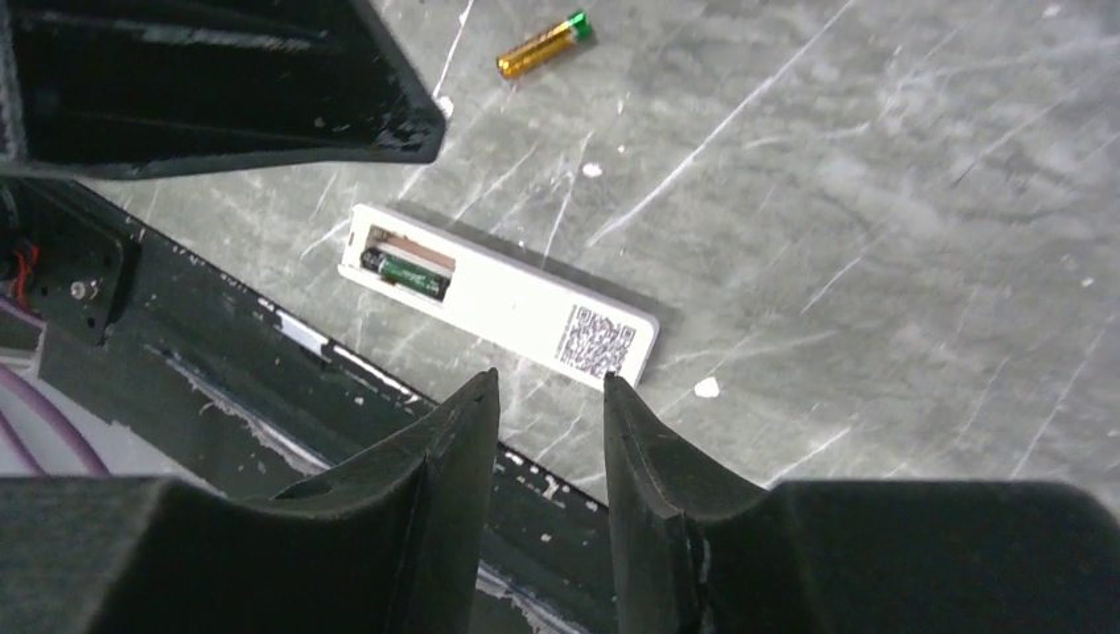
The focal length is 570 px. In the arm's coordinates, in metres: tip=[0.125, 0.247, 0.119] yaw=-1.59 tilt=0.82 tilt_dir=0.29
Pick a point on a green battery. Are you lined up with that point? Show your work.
Green battery: at (386, 264)
Where the gripper would land if lowered vertically: (624, 339)
Gap right in the picture ≈ -0.112 m
Gap up in the picture ≈ 0.029 m
Picture right, in the arm's axes = (cos(yaw), sin(yaw)) = (cos(-1.59), sin(-1.59)) = (-0.019, -1.000)
Picture up, in the arm's axes = (-sin(yaw), cos(yaw)) = (1.000, -0.019)
Move = gap right * picture right + gap up * picture up = -0.112 * (-0.019, -1.000) + 0.029 * (1.000, -0.019) = (0.031, 0.111) m
Goal = tip + move = (0.125, 0.247) + (0.031, 0.111) = (0.156, 0.358) m
Distance to move = sqrt(0.031^2 + 0.111^2) = 0.115 m
Lined up (within 0.02 m)? 0.115 >= 0.02, so no
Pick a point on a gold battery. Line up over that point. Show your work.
Gold battery: at (569, 32)
Where the gripper would land if lowered vertically: (624, 339)
Gap right in the picture ≈ -0.026 m
Gap up in the picture ≈ 0.126 m
Picture right, in the arm's axes = (cos(yaw), sin(yaw)) = (cos(-1.59), sin(-1.59)) = (-0.019, -1.000)
Picture up, in the arm's axes = (-sin(yaw), cos(yaw)) = (1.000, -0.019)
Move = gap right * picture right + gap up * picture up = -0.026 * (-0.019, -1.000) + 0.126 * (1.000, -0.019) = (0.126, 0.024) m
Goal = tip + move = (0.125, 0.247) + (0.126, 0.024) = (0.251, 0.271) m
Distance to move = sqrt(0.126^2 + 0.024^2) = 0.128 m
Already lined up (within 0.02 m)? 0.128 >= 0.02, so no
